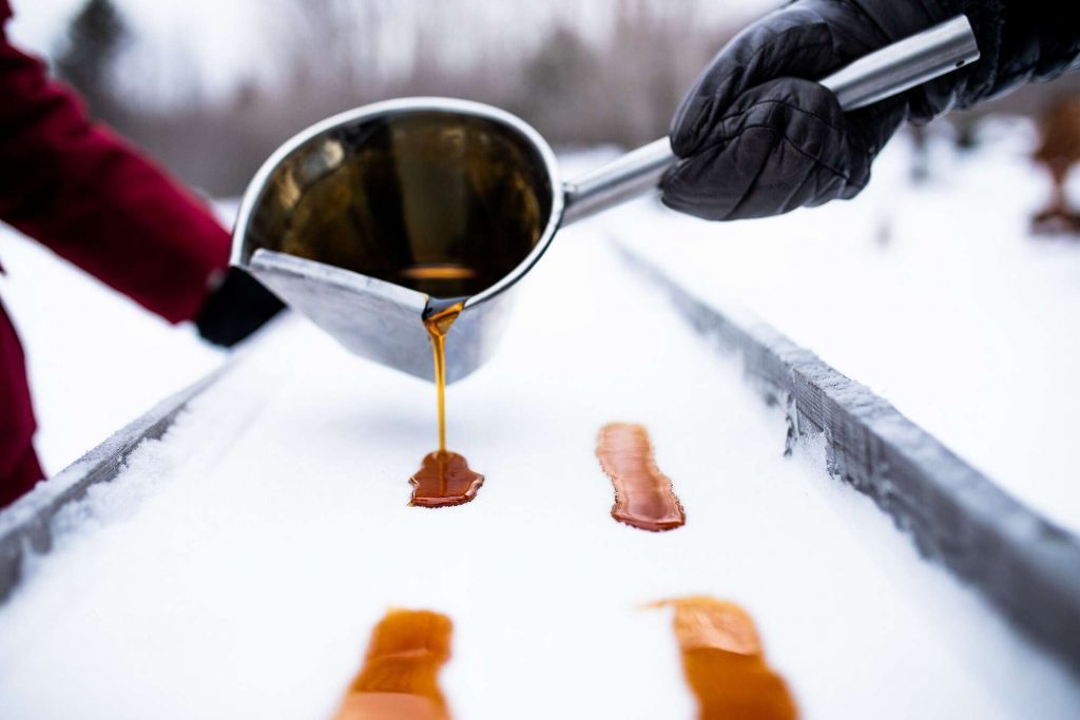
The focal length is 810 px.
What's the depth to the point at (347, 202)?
The camera is 45.0cm from the point at (347, 202).

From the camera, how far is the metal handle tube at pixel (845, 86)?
38.7cm from the camera.

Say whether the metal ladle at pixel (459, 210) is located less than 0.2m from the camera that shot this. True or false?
false

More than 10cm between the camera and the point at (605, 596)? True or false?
true

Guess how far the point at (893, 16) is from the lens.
Around 39.7cm.

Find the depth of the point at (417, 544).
About 32.8cm.

